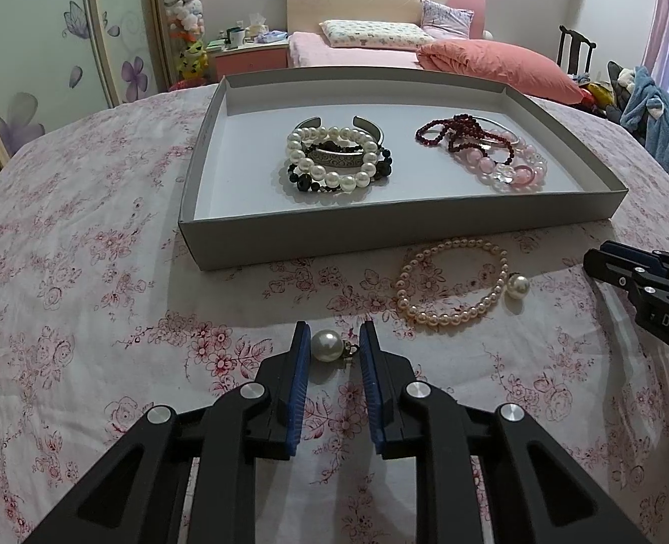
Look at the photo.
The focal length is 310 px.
Can you tell me whether the silver cuff seen at (336,159) or the grey tray seen at (386,230) is closer to the camera? -> grey tray
How far from the silver cuff seen at (336,159) is the grey tray seen at (386,230) in centimetres? Digits only. -> 7.6
Check whether the distance from the camera to the bed seen at (386,49) is below 80 centimeters. Write 1 for yes and 0 for no. -> 0
How far would I have to move to get from the point at (562,96) to the point at (392,277) in a straight line in centimetres? Digits only. -> 148.1
Who's closer to the camera, the large pearl earring seen at (327,346) or the point at (392,277)? -> large pearl earring seen at (327,346)
Work out how much farther the point at (562,96) lies from the camera than the point at (157,367) does. I need it in centimetres. Digits only. -> 81.4
Depth estimate for the point at (392,150), please. I need it in centimetres. Digits only. -> 21.6
What's the depth to the point at (219,319) in centimetres? Digits only. -> 13.2
